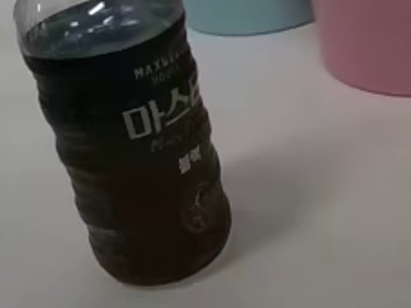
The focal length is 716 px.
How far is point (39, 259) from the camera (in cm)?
36.4
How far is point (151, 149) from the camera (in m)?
0.29
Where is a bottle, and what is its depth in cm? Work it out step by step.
Location: (131, 82)
Edges: (39, 91), (190, 53)
Size in pixels = sqrt((190 - 39)^2 + (91 - 53)^2) = 156 px
True size: about 6.2 cm
Depth = focal length * true size / size in pixels = 716 * 6.2 / 156 = 28.5 cm
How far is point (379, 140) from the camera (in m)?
0.41
